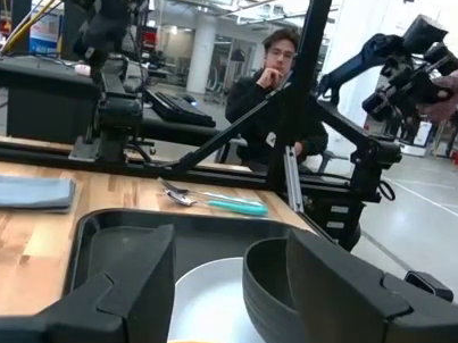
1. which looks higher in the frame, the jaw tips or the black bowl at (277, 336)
The jaw tips.
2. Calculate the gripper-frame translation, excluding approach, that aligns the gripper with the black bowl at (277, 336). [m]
0.052 m to the right; 0.162 m down.
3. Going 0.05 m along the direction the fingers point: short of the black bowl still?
Yes.
